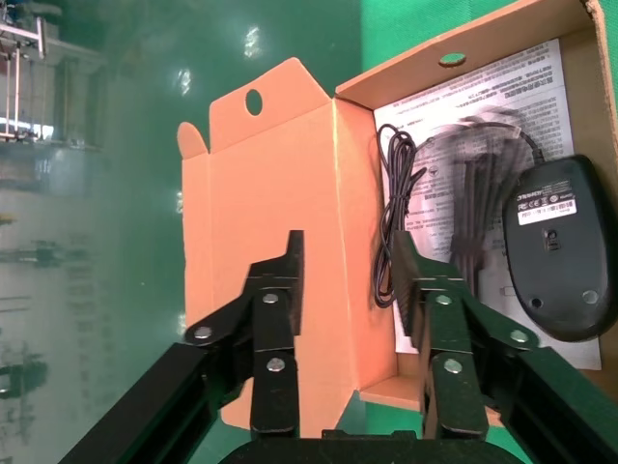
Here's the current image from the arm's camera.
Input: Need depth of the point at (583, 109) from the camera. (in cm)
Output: ~25.4 cm
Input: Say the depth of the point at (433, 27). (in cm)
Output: ~35.0 cm
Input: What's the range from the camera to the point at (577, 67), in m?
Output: ~0.257 m
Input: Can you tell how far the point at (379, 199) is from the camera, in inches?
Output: ~14.2 in
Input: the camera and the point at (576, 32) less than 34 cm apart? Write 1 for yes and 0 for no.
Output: 1
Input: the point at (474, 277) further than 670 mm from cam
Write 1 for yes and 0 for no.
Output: 0
